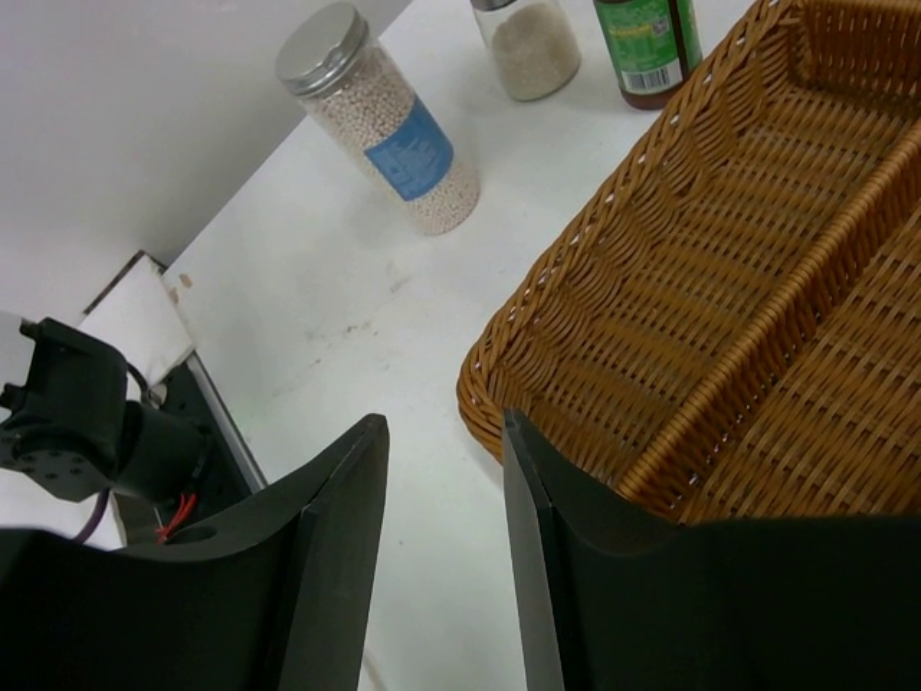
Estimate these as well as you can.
Query: Moving forward 40 cm along where it's aimed, does the hand stay short of the sauce bottle at (651, 35)? (yes/no)
Result: no
Query: how far ahead along the gripper direction is the white-lidded jar at (331, 64)
Measure in cm.
Result: 23.3
Query: Could you tell me how far to the left or right the white-lidded jar at (331, 64) is from the fingers, in cm? Count right as positive.
Result: -6.4
Query: hmm, the sauce bottle at (651, 35)... left of my hand or right?
Result: right
